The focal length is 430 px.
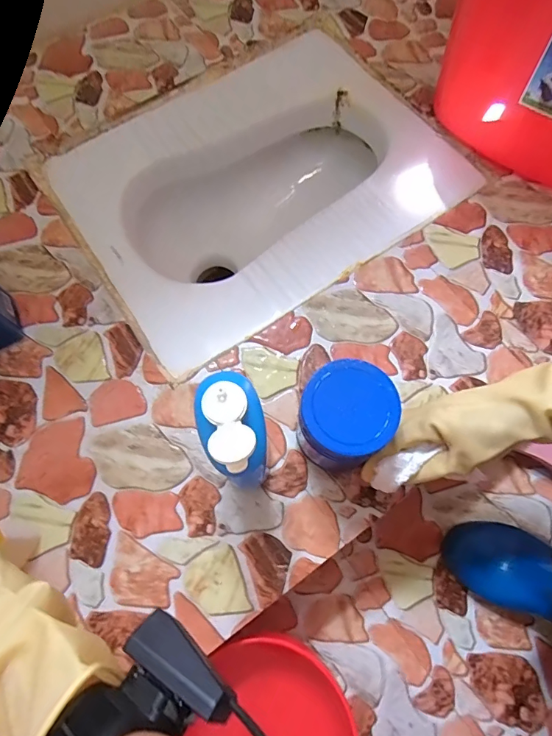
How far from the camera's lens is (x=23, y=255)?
22.76 inches

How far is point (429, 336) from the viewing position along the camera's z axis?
1.746 ft

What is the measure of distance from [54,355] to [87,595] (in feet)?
0.897

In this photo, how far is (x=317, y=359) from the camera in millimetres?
522

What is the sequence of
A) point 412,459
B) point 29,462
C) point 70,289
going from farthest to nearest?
1. point 70,289
2. point 29,462
3. point 412,459

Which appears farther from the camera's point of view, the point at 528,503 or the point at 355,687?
the point at 528,503

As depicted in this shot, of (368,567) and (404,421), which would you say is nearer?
(404,421)

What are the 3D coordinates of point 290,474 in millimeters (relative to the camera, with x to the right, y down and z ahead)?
(16, 118, 476)

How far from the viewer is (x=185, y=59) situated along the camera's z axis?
0.696m

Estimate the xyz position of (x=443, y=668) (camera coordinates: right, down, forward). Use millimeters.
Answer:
(203, 365, 521)

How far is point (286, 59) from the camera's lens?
0.698m

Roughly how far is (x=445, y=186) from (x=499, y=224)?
0.324 feet

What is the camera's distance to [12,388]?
1.691ft

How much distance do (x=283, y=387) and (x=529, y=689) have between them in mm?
466

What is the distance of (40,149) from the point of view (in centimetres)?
65.1

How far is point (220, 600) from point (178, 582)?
4.7 centimetres

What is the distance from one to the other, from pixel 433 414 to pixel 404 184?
39.1 centimetres

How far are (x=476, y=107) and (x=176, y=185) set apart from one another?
0.633 metres

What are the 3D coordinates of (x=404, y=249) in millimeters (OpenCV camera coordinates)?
(171, -159, 573)

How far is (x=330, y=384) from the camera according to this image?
38.2 cm

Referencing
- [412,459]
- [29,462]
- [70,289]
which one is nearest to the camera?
[412,459]

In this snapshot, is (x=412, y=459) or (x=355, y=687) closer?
(x=412, y=459)

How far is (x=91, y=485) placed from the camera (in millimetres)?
475
